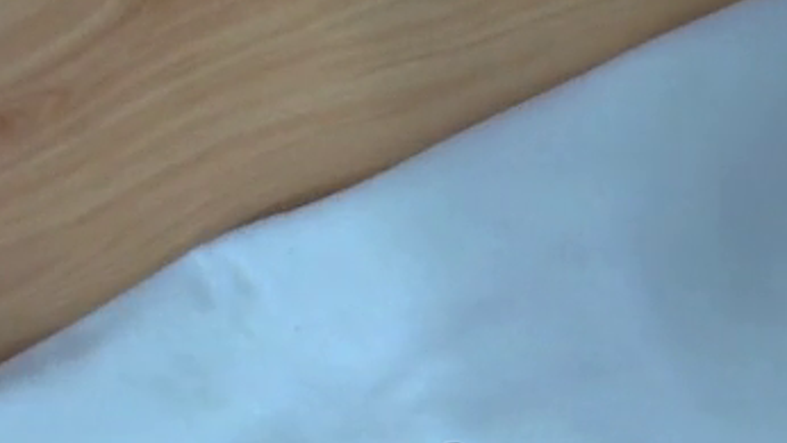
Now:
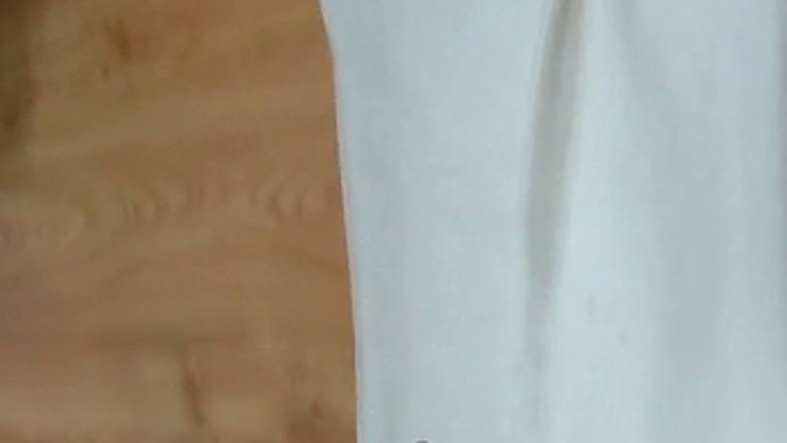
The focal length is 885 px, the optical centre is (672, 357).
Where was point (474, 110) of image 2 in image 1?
out of view
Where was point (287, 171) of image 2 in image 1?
out of view
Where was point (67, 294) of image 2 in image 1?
out of view
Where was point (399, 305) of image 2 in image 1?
out of view
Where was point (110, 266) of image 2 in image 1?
out of view
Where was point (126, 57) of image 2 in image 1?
out of view
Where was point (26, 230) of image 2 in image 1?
out of view
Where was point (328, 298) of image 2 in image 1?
out of view
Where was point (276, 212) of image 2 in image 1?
out of view
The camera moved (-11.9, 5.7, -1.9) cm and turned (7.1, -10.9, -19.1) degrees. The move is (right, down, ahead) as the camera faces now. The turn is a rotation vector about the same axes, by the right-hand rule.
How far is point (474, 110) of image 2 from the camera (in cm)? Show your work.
In image 1: out of view, so can't triangulate
Depth ≈ 33.3 cm
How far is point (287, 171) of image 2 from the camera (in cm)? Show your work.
In image 1: out of view, so can't triangulate
Depth ≈ 38.8 cm
